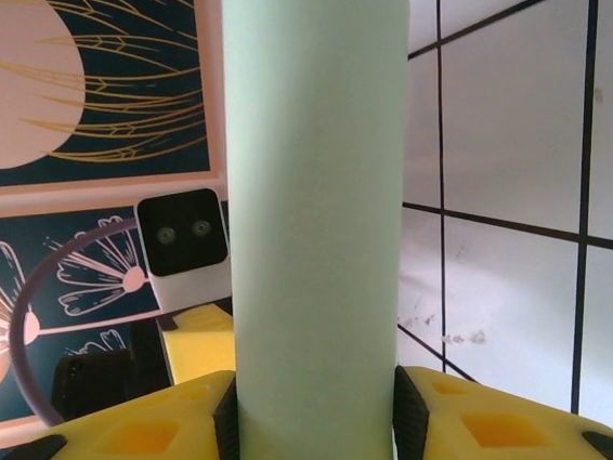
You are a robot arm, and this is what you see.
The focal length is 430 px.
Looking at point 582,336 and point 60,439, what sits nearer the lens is point 60,439.
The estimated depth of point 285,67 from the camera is 6.9 cm.
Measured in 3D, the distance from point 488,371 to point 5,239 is 64.1 cm.
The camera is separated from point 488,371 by 24.1 cm.
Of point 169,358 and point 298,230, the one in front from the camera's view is point 298,230.
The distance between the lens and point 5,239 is 60.0 cm.
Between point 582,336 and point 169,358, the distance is 16.8 cm.
